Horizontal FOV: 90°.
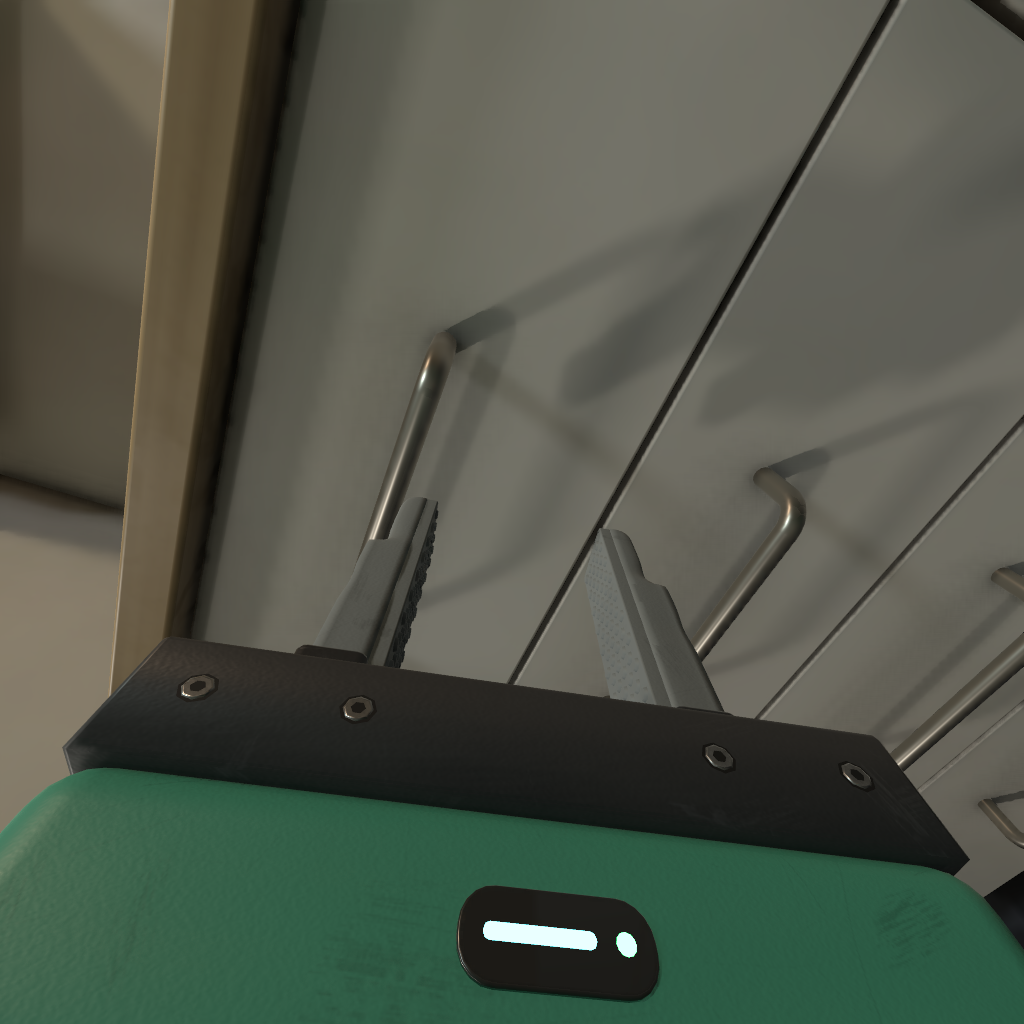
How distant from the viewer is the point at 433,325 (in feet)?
0.669

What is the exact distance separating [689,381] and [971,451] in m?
0.147

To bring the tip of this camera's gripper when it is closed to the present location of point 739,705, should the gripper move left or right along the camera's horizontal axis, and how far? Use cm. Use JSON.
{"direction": "right", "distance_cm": 14.1}

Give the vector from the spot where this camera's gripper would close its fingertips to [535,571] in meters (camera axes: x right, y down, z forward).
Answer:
(0.011, 0.021, 0.097)

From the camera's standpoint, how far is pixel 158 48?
488 mm

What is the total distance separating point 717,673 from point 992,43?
0.289 m

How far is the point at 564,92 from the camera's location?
0.172 m

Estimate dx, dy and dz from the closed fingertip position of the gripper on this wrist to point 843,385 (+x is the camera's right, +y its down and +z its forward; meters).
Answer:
(0.146, -0.065, 0.060)

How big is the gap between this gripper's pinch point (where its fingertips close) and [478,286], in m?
0.104

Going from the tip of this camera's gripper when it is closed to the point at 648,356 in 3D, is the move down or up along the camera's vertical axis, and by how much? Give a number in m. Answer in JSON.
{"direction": "up", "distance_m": 0.075}

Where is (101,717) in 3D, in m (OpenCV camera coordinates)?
(-0.049, 0.024, 0.060)

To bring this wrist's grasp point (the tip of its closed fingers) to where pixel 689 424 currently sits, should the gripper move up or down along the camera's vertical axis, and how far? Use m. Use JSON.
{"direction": "up", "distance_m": 0.049}

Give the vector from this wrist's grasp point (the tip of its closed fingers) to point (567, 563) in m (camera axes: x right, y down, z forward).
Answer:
(0.028, 0.017, 0.096)

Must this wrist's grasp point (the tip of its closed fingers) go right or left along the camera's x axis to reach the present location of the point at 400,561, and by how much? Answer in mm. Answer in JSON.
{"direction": "left", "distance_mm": 28}

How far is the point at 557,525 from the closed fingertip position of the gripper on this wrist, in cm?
8.8

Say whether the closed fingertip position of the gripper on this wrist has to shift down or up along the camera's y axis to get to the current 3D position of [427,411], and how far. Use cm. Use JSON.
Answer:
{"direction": "up", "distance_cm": 4.5}

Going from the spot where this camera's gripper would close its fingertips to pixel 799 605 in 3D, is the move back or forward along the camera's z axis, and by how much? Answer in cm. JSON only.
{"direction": "forward", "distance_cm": 11.8}

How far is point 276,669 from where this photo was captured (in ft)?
0.234

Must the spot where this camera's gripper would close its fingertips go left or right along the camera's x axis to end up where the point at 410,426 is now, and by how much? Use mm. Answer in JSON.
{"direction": "left", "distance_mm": 37}
